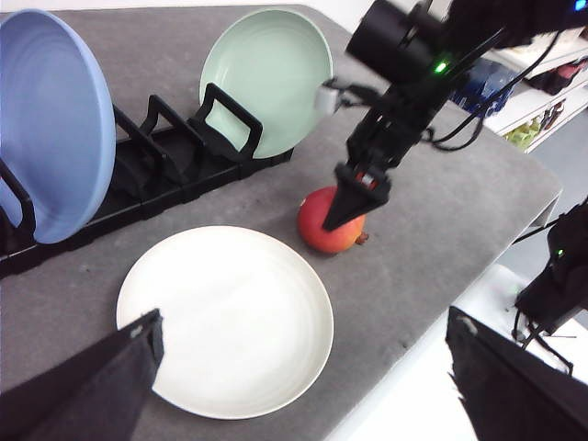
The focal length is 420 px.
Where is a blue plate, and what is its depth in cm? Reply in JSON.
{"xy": [58, 135], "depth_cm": 39.5}
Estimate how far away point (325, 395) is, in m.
0.40
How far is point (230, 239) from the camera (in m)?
0.47
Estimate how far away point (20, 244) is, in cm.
37.6
